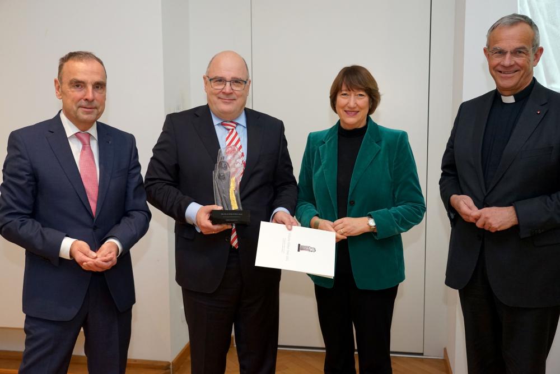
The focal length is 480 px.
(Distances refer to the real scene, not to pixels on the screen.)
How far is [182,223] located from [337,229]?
0.73m

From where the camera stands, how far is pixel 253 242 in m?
2.27

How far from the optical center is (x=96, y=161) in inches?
86.4

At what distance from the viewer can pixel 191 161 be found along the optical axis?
2.26 m

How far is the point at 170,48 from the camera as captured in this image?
3.43 metres

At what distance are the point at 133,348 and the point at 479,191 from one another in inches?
108

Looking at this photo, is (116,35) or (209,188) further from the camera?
(116,35)

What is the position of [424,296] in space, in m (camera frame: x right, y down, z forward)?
(1.13, 0.85, 3.76)

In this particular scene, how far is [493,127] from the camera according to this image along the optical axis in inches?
83.4

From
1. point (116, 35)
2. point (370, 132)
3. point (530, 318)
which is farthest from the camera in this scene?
point (116, 35)

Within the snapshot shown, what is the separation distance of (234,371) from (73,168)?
2170mm

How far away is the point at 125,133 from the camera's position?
2348 millimetres

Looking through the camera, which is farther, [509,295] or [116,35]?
[116,35]

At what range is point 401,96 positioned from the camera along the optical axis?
3.64m

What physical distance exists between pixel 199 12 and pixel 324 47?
1.03 m

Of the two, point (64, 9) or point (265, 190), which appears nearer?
point (265, 190)

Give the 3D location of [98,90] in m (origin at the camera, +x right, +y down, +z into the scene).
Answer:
(-0.81, -0.43, 2.16)

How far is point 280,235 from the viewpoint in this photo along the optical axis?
214 centimetres

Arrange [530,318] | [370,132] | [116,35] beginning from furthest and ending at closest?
[116,35], [370,132], [530,318]

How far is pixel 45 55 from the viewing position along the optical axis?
3.45 m

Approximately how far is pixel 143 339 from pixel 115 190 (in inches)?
71.1

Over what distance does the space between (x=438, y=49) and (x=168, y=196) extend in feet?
7.81

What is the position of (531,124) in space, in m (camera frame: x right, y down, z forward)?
(1.03, -0.26, 1.98)
